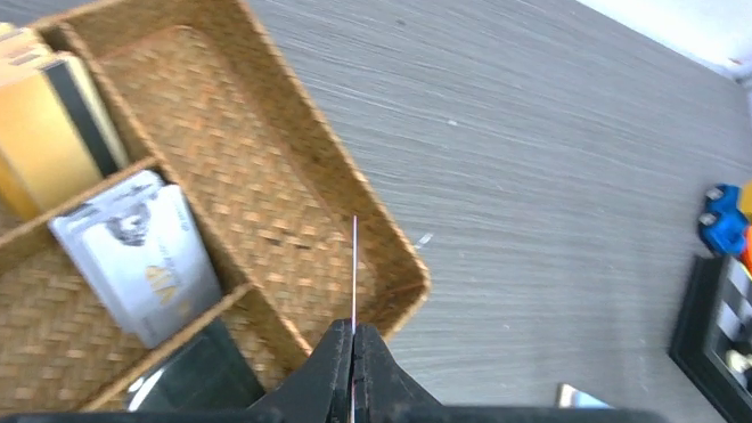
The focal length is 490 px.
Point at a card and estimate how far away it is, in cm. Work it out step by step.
Pixel: (146, 246)
Endpoints: (114, 290), (200, 239)
Size in pixels = √((200 − 114)² + (290 − 239)²) = 100 px
Real size ≈ 5.3 cm
Distance = focal length × real size ÷ size in pixels = 490 × 5.3 ÷ 100 = 26.0 cm
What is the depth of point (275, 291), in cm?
34.1
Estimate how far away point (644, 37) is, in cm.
66.0
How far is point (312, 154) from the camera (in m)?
0.344
